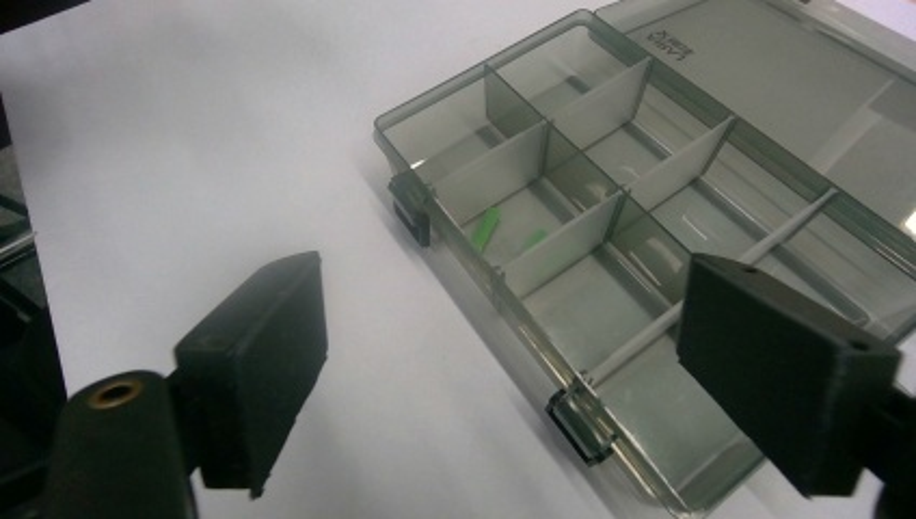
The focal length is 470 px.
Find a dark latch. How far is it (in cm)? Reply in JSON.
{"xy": [413, 206], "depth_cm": 20.5}
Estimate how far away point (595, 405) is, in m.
0.152
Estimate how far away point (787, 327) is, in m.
0.070
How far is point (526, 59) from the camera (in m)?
0.246
